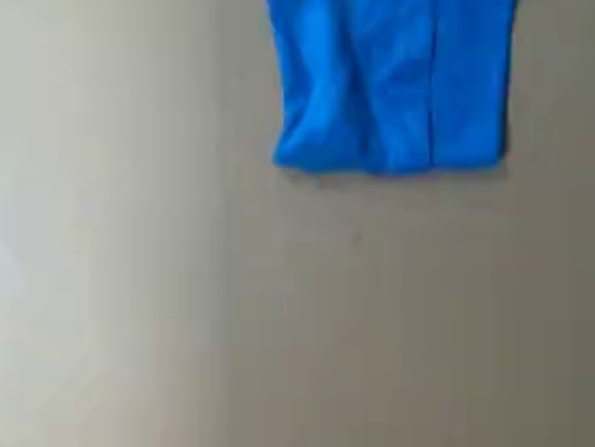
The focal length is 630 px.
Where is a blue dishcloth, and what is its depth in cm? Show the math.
Location: (392, 46)
Edges: (274, 40), (510, 30)
Span in the image = sqrt((510 - 274)^2 + (40 - 30)^2) = 236 px
Real span ≈ 16.4 cm
Depth = focal length * real span / span in the image = 630 * 16.4 / 236 = 43.8 cm
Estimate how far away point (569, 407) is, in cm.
52.9
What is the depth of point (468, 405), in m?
0.53
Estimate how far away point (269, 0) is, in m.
0.44
